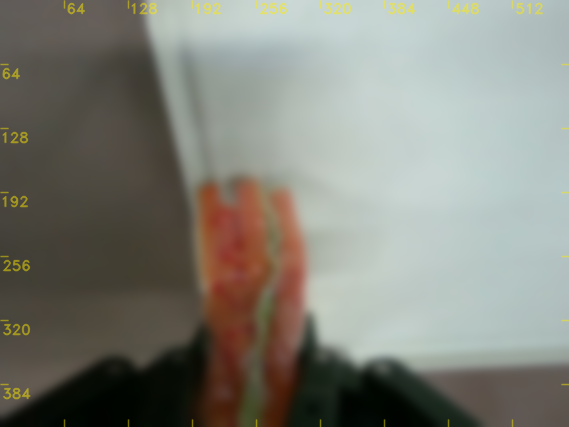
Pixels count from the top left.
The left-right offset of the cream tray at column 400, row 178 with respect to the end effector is 7.6 centimetres to the right.
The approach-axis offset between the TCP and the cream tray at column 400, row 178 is 4.0 centimetres.
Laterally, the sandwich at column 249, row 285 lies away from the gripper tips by 0.2 centimetres to the left.
